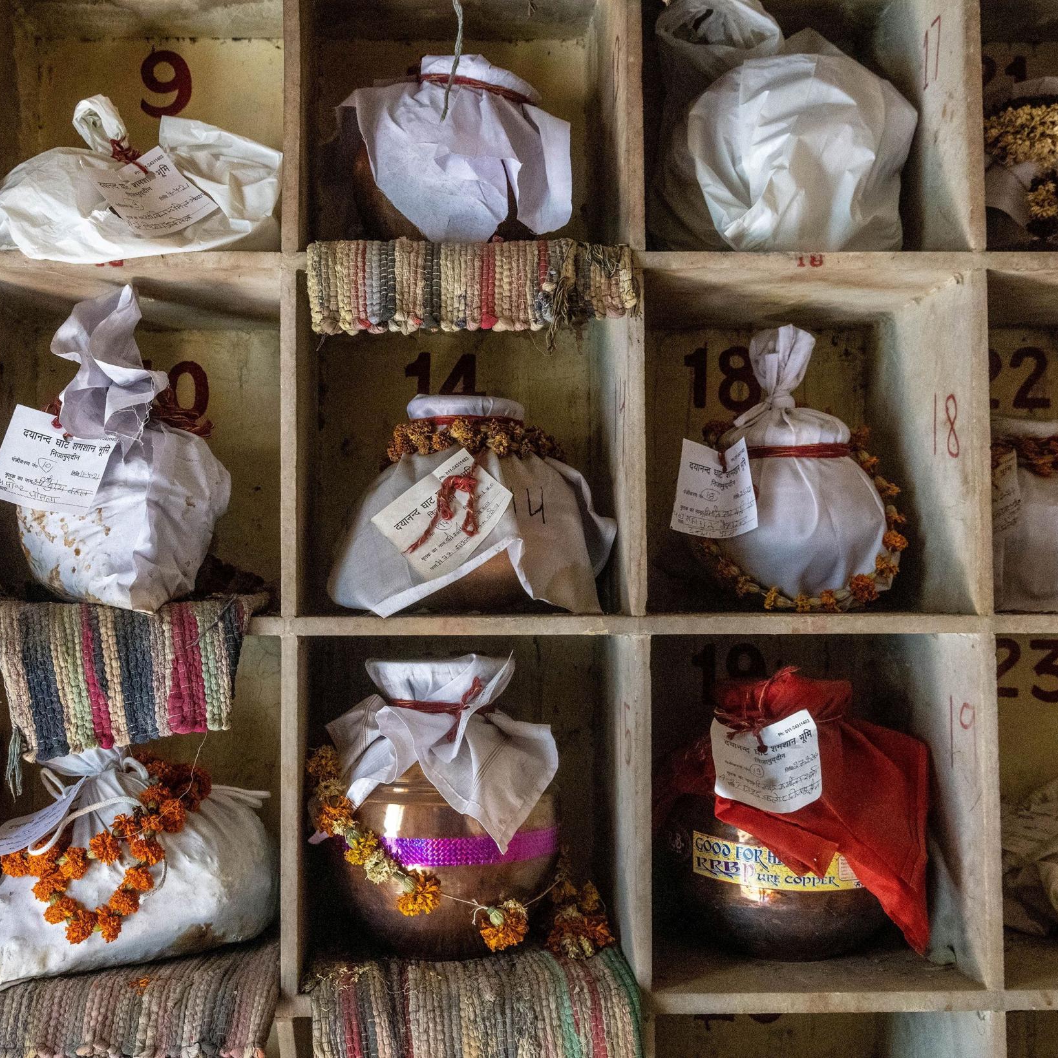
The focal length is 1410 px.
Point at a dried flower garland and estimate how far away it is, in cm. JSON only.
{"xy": [428, 890], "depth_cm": 113.1}
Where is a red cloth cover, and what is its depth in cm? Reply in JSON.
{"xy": [846, 801], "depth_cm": 117.2}
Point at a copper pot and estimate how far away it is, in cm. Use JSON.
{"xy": [761, 892], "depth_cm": 118.0}
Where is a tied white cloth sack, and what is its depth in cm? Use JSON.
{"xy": [165, 916], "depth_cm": 114.7}
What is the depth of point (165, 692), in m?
1.13
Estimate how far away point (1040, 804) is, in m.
1.36
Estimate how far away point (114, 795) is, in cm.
118.1
